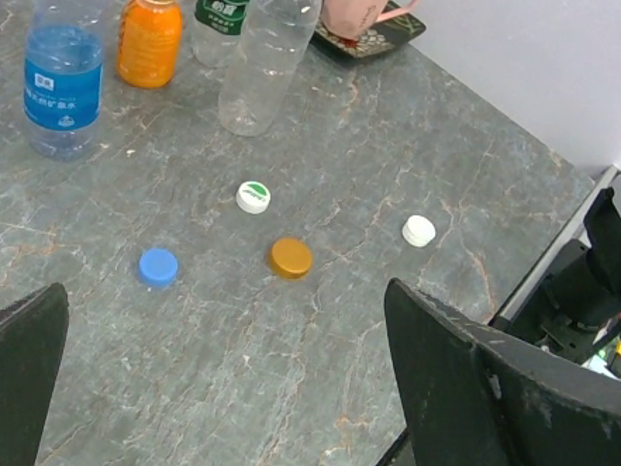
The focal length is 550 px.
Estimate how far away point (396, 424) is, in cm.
43.9
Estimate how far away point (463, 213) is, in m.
0.616
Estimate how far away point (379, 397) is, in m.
0.450
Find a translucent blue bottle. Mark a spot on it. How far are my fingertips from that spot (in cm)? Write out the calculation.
Where the fingertips would meet: pixel (226, 293), depth ~ 14.9 cm
Translucent blue bottle: pixel (65, 52), depth ~ 42.9 cm
Ahead = object depth - fingertip depth = 42.9 - 14.9 = 28.0 cm
Right of the fingertips ~ -12.9 cm
Down from the fingertips ~ -15.3 cm
Straight-line distance = sqrt(ahead**2 + right**2 + down**2) = sqrt(28.0**2 + (-12.9)**2 + (-15.3)**2) = 34.4 cm
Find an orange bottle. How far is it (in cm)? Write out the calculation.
Pixel: (154, 19)
Edge pixels: (122, 26), (181, 33)
Apparent size = sqrt((181 - 122)**2 + (33 - 26)**2) = 59 px
Real size ~ 6.0 cm
Depth = focal length * real size / apparent size = 550 * 6.0 / 59 = 55.9 cm
